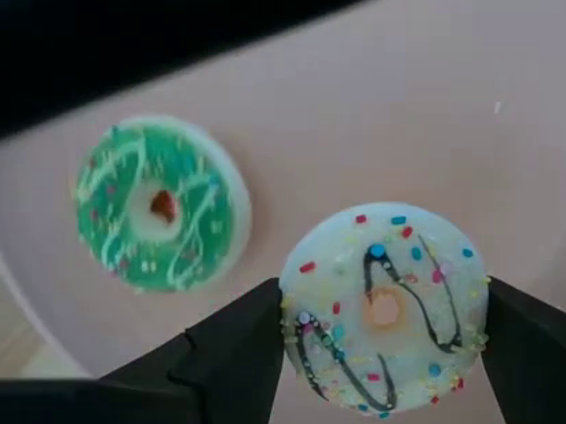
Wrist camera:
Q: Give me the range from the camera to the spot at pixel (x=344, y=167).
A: 0.120 m
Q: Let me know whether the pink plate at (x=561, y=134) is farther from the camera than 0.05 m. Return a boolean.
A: true
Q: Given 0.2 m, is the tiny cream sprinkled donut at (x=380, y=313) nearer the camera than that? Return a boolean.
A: true
